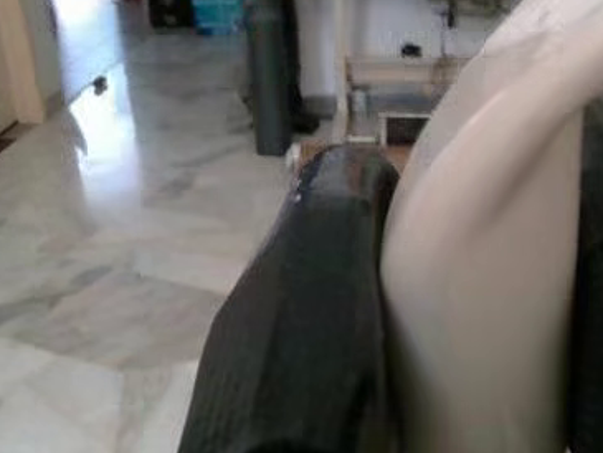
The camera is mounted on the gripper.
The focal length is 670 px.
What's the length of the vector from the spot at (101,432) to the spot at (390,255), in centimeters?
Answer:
117.9 cm.
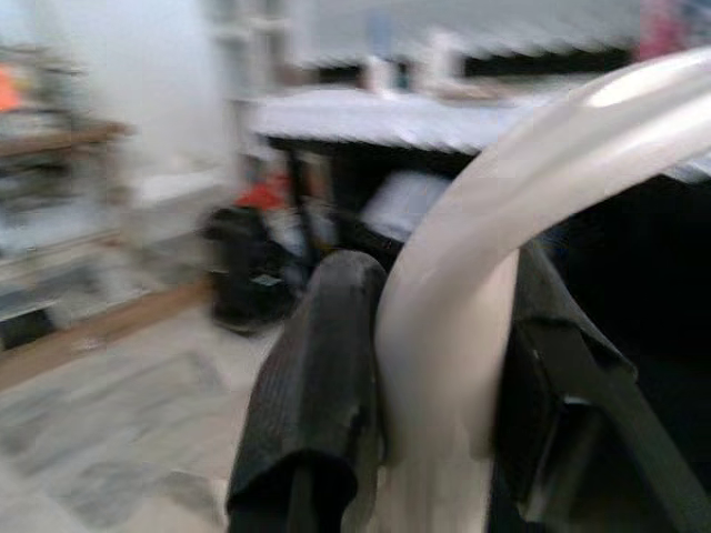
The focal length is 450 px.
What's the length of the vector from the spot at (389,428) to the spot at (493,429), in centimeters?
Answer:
1.6 cm.
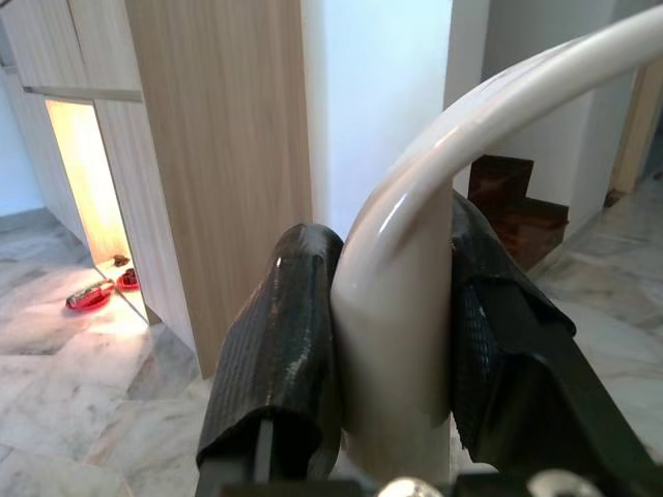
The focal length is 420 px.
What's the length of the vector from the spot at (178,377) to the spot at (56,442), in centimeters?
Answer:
30.3 cm.
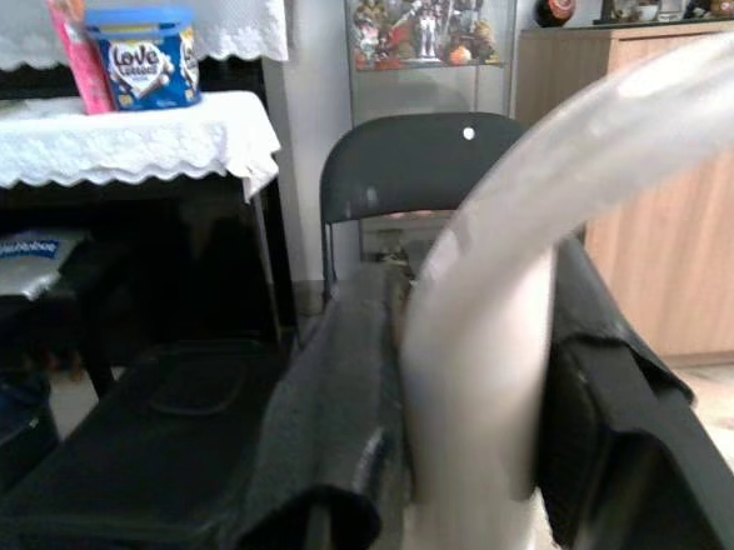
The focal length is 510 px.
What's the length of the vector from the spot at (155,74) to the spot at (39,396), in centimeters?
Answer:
66.5 cm.
